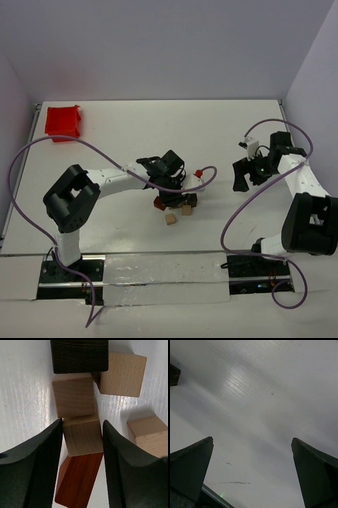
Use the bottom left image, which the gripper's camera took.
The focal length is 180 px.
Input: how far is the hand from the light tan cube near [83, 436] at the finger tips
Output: about 14 mm
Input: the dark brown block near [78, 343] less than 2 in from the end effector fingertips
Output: no
